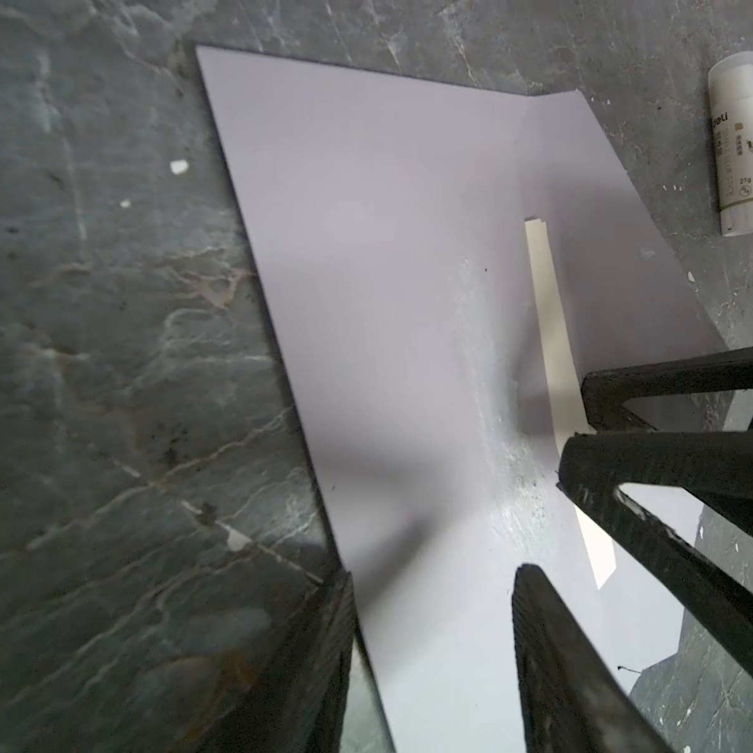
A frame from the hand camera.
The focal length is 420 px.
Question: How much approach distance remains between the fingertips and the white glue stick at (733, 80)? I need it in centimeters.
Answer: 23.1 centimeters

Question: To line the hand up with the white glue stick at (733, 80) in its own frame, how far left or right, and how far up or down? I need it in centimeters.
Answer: 18.4 centimeters to the right; 11.3 centimeters up

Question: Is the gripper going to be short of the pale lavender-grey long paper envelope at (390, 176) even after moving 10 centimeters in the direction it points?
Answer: No

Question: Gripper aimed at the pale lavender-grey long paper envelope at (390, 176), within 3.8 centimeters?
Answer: No

